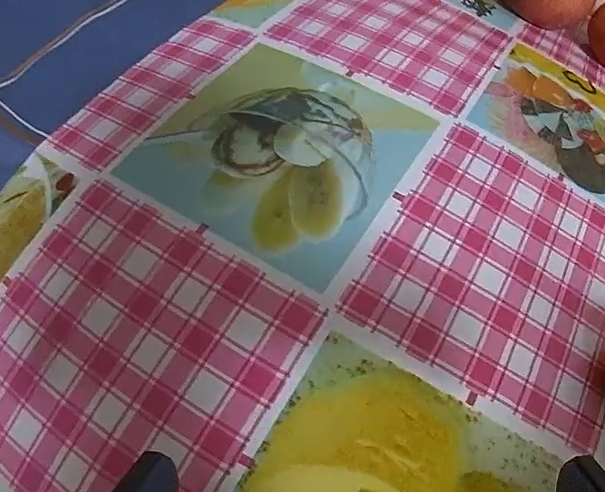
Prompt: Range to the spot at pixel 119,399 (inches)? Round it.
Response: 6

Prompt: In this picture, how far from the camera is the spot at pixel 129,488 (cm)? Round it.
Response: 8

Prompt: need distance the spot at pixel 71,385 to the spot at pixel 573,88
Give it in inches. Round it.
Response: 12

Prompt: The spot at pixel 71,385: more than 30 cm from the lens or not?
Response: no

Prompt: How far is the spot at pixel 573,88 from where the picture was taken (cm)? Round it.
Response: 25

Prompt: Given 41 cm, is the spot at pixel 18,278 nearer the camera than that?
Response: yes

